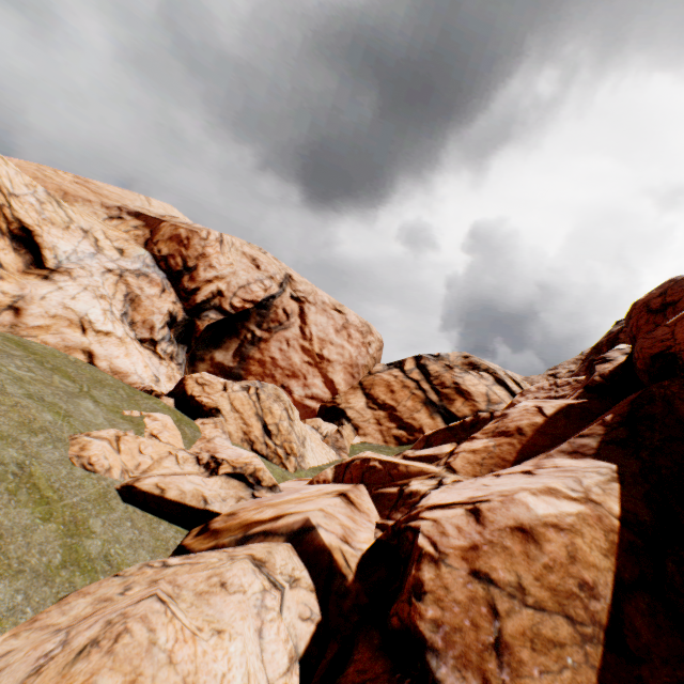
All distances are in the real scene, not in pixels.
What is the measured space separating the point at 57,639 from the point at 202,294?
27.8 meters

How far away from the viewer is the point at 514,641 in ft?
17.5

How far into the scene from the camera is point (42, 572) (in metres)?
7.41

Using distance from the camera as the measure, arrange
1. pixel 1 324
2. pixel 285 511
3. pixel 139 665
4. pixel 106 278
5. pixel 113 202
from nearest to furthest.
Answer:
pixel 139 665 → pixel 285 511 → pixel 1 324 → pixel 106 278 → pixel 113 202

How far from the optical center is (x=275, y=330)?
35.2 m

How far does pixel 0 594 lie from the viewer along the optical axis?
662 centimetres

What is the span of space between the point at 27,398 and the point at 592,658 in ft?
54.9

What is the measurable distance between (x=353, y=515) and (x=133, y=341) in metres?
21.2

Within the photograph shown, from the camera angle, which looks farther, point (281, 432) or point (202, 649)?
point (281, 432)

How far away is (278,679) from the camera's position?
5348 millimetres

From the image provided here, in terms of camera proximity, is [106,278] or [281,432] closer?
[281,432]

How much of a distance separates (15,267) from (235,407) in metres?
16.1

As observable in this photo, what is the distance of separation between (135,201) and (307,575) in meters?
40.4

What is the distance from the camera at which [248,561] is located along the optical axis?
748 centimetres

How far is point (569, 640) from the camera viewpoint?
17.8 ft

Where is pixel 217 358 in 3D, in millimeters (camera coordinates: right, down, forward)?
(-11775, 1567, 32344)

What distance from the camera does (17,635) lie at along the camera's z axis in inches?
228

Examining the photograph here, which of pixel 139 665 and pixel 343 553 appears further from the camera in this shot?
pixel 343 553

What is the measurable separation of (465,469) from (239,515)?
8114 mm

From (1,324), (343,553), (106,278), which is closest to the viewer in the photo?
(343,553)

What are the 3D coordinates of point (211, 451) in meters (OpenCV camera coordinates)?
(-5.85, 4.89, 15.27)

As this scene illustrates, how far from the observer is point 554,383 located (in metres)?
30.8

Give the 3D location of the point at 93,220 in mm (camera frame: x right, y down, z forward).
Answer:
(-20083, -9804, 27641)
